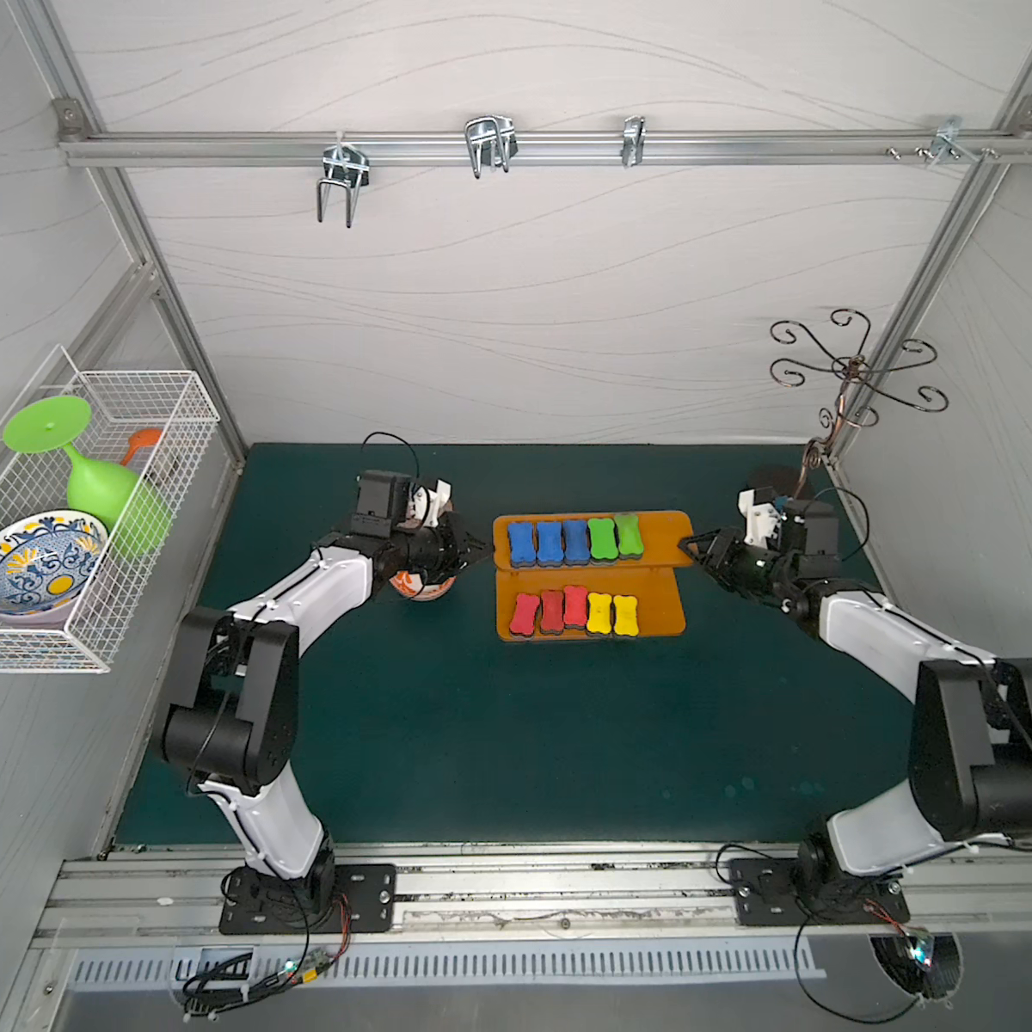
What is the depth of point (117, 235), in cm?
90.2
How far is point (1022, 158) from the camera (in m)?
0.80
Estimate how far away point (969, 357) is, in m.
0.91
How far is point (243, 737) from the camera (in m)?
0.48
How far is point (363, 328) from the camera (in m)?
1.06
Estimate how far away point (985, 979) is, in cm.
71.3
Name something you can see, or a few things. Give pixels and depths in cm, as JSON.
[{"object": "metal jewelry stand", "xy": [856, 379], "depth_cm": 89.9}, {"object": "white wire basket", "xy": [66, 531], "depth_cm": 64.0}, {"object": "green plastic goblet", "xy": [52, 424], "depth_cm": 59.2}, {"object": "orange item in basket", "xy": [140, 439], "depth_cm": 78.3}, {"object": "aluminium crossbar", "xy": [930, 148], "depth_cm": 79.4}, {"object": "blue yellow patterned bowl", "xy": [41, 563], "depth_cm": 64.0}]
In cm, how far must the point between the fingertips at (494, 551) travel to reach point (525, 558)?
5.3
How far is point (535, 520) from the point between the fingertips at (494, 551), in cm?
7.5
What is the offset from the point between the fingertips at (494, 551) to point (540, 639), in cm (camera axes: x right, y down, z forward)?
7.0, 14.0, 6.5
